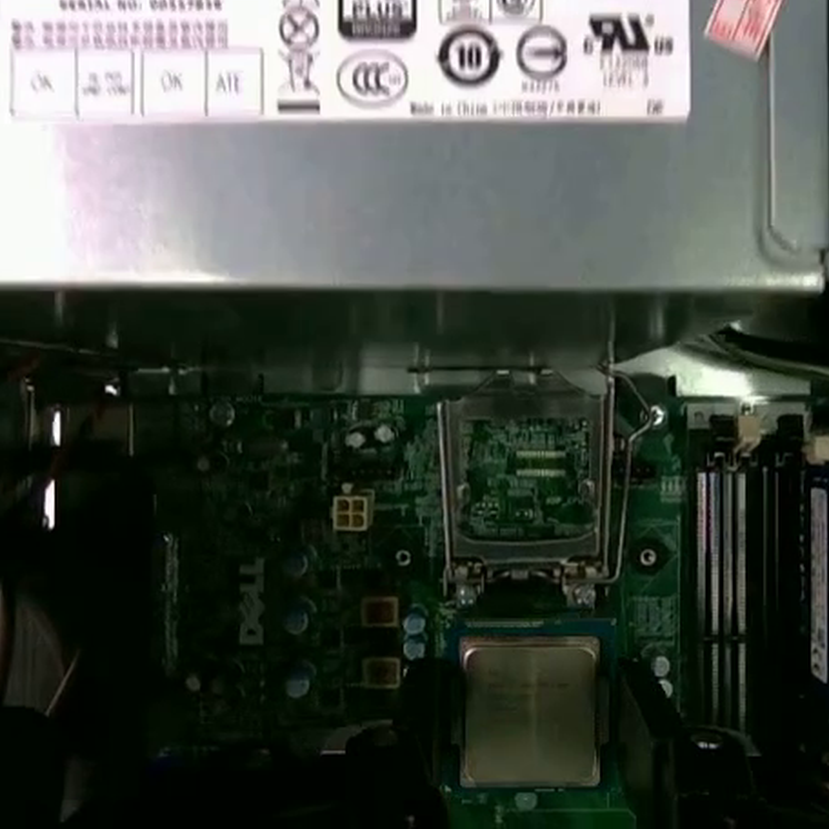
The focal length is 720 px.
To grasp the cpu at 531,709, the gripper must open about 2.8 centimeters.
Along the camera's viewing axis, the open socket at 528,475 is 22.3 centimeters out.
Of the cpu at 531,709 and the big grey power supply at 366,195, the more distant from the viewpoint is the cpu.
